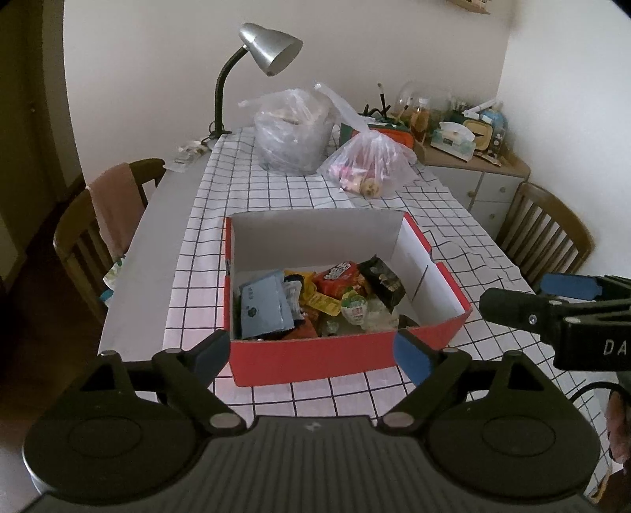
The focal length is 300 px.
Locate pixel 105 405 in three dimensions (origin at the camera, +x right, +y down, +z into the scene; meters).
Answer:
(-0.052, 0.036, 0.054)

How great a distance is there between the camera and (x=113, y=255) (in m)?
0.74

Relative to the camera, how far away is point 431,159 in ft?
3.04

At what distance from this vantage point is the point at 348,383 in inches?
13.80

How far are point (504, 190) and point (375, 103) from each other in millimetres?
650

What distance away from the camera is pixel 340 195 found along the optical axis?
26.49 inches

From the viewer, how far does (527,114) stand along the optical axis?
0.94 meters

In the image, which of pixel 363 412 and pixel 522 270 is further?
pixel 522 270

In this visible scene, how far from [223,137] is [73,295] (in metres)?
1.39

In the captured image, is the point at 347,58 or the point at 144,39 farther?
the point at 347,58

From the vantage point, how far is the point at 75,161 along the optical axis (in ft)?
6.56

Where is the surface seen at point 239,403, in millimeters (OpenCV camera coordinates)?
(-87, 167, 315)

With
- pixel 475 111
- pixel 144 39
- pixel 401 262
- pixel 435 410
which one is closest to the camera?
pixel 435 410

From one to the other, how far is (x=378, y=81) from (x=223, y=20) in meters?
0.63

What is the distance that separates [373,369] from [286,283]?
15.9cm

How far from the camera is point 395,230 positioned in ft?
1.58

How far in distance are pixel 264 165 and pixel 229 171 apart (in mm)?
97

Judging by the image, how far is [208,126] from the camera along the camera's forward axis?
3.171ft

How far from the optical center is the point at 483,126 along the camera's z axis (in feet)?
3.28

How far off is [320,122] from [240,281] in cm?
47.9

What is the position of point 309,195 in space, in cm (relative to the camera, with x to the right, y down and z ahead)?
(-0.7, -15.8, 68.4)

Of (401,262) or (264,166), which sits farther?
(264,166)

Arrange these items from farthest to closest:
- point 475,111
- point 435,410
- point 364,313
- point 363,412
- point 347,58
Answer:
point 475,111, point 347,58, point 364,313, point 363,412, point 435,410
